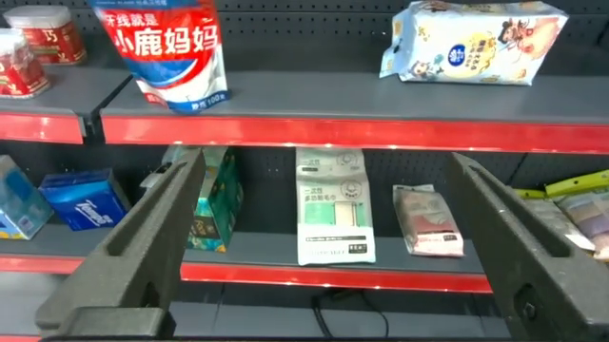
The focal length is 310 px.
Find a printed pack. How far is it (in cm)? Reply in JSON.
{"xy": [472, 43], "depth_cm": 44.8}
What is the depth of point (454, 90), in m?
0.47
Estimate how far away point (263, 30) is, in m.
0.66
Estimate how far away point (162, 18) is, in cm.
38.0
